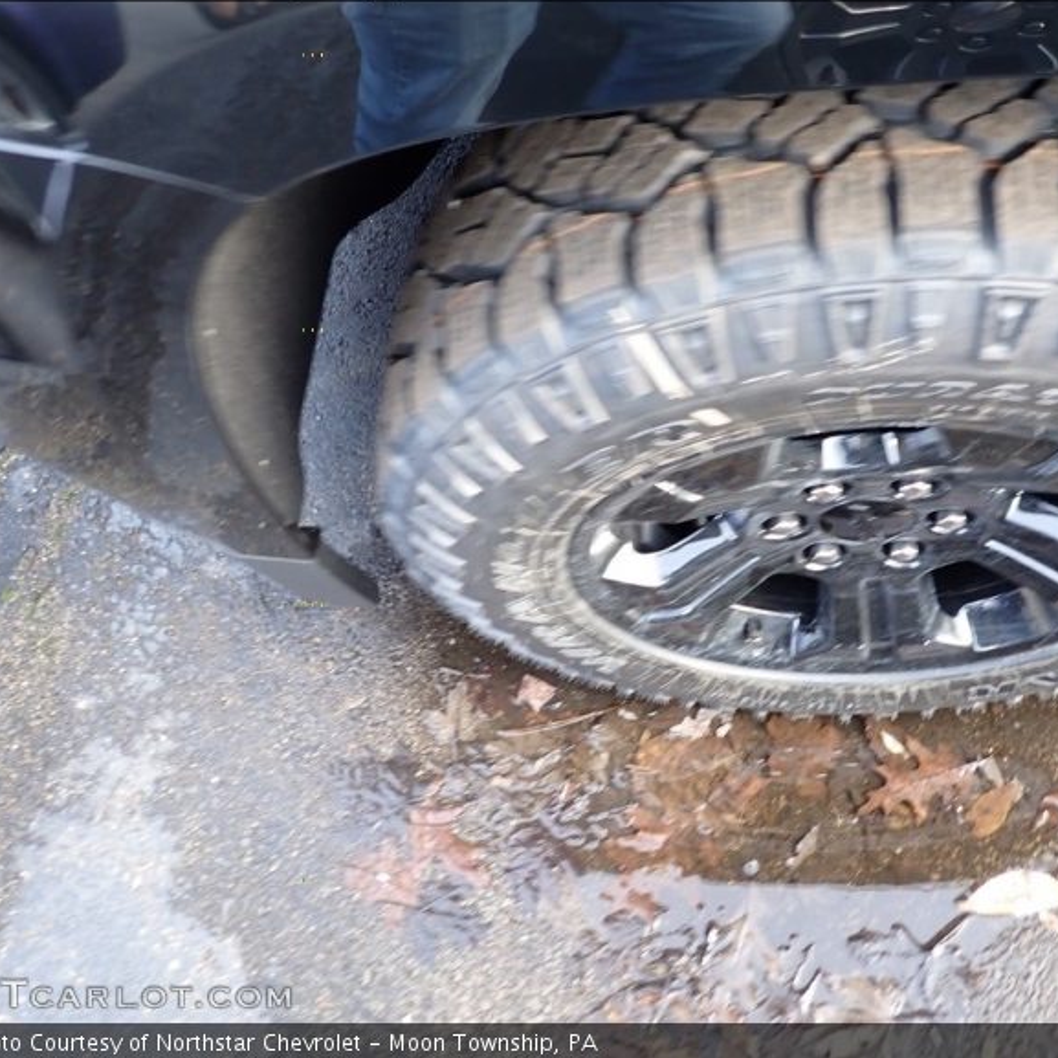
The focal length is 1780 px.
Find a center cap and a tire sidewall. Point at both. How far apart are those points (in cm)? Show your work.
Center cap: at (866, 519), depth ~ 150.8 cm
Tire sidewall: at (899, 389), depth ~ 132.0 cm
Gap in the image plane ~ 9.7 cm
Depth gap = 150.8 - 132.0 = 18.8 cm
Distance = sqrt(gap in the image plane**2 + depth gap**2) = sqrt(9.7**2 + 18.8**2) = 21.2 cm
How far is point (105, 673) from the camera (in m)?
1.76
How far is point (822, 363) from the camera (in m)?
1.29
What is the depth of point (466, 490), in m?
1.40
